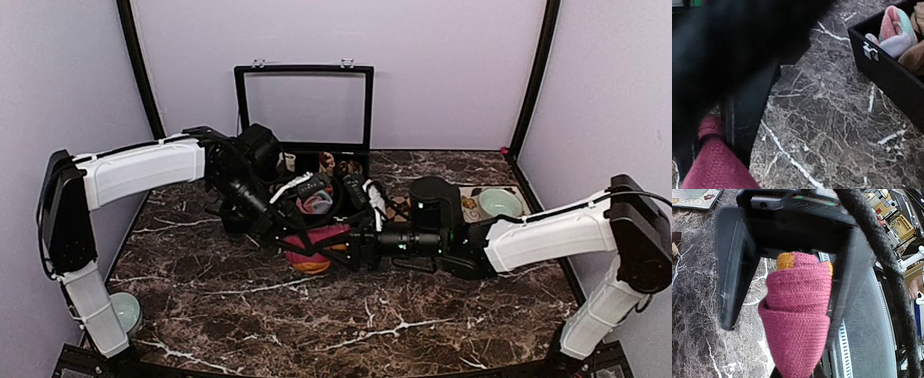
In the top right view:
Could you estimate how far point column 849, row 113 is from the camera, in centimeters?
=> Depth: 36.6 centimeters.
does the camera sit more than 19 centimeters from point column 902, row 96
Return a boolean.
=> True
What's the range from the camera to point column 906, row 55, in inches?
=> 11.6 inches.
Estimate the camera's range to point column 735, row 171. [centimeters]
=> I'd estimate 8.5 centimeters.
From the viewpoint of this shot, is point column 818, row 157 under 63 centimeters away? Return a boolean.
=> True
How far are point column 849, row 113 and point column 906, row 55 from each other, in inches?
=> approx 4.6 inches
